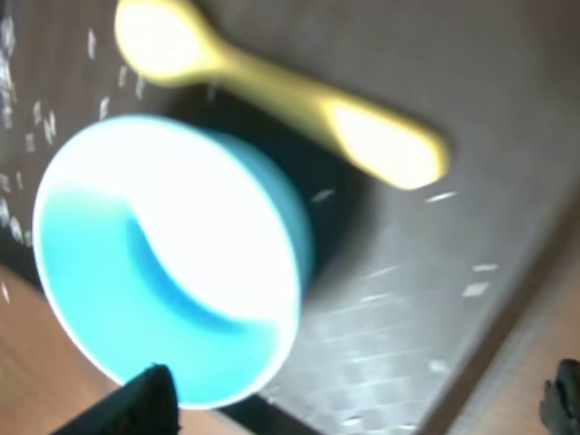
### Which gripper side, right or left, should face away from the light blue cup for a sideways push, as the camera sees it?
right

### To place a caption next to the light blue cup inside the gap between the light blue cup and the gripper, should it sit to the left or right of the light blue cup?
right

